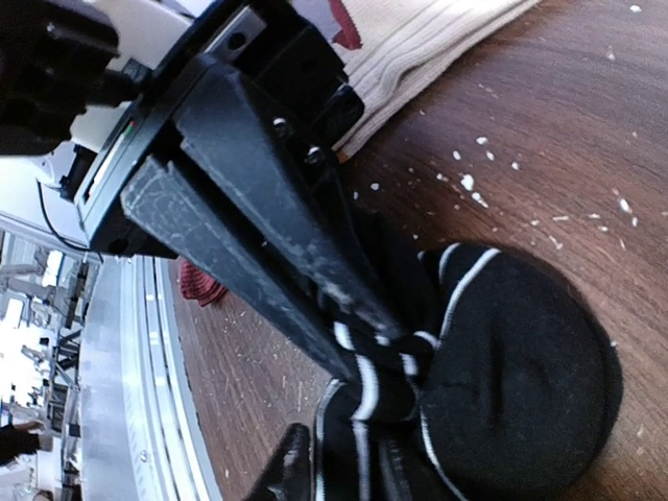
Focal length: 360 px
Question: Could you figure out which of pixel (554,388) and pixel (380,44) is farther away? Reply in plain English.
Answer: The more distant is pixel (380,44).

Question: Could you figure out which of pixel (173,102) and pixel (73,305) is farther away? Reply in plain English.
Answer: The more distant is pixel (73,305).

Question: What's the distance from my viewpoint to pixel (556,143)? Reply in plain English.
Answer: Close to 8.7 cm.

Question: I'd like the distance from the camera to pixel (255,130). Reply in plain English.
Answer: It's about 7.7 cm away.

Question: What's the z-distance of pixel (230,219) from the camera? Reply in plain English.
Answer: I'd estimate 8.3 cm.

